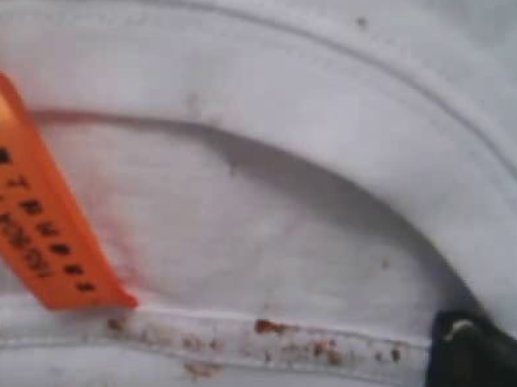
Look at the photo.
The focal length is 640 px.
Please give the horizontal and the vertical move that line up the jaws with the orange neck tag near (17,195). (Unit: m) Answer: Left 0.023 m and up 0.040 m
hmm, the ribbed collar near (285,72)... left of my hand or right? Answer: Right
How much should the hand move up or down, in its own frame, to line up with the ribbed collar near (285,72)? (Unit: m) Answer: Up 0.056 m
